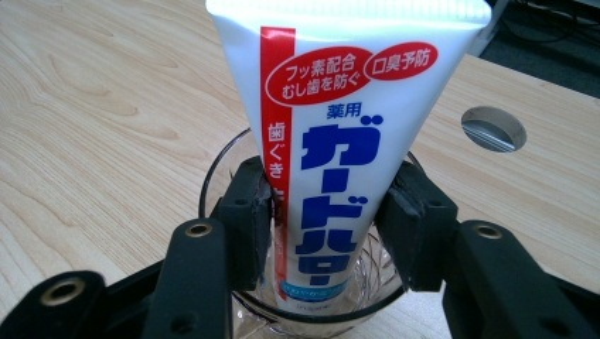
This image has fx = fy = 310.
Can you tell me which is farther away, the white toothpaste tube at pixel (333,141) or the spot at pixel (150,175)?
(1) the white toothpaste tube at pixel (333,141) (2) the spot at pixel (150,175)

(2)

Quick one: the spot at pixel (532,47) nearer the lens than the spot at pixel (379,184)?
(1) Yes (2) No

(2)

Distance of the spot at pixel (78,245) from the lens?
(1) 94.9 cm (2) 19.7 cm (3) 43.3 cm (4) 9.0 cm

(2)

